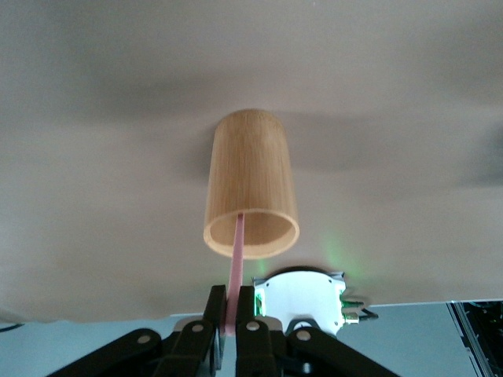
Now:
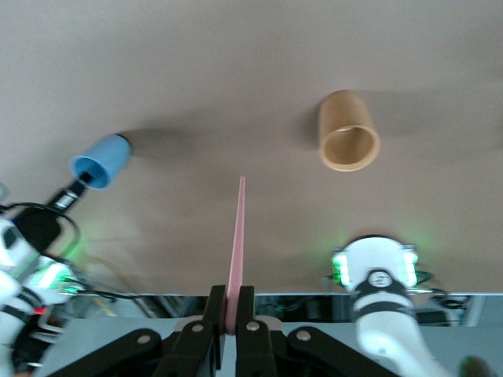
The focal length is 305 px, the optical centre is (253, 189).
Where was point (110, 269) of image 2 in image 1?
out of view
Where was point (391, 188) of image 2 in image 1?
[320, 224]
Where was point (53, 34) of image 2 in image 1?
out of view
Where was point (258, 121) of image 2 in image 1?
[119, 147]
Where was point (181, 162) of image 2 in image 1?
[13, 197]
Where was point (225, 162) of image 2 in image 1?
[84, 197]
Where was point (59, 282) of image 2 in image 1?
out of view
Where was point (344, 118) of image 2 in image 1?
[243, 187]
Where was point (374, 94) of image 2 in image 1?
[297, 117]
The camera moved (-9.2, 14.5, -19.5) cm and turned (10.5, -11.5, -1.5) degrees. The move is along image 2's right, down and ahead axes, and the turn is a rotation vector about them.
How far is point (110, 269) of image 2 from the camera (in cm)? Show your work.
Match in image 1: out of view, so can't triangulate
Estimated depth ~ 100.8 cm
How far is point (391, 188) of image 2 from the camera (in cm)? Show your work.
Match in image 1: (320, 224)
Lens distortion: small
Without the rotation = (320, 224) rotated by (-10.5, 11.5, 1.5) degrees = (391, 290)
Disparity in y = 290 - 188 = 102 px
Pixels from centre = 290 - 189 = 101 px
Depth = (focal length * move down - pixels from centre * move ahead) / disparity = (305 * 14.5 - 101 * (-19.5)) / 102 = (4422.5 - (-1969.5)) / 102 = 6392 / 102 = 62.7 cm
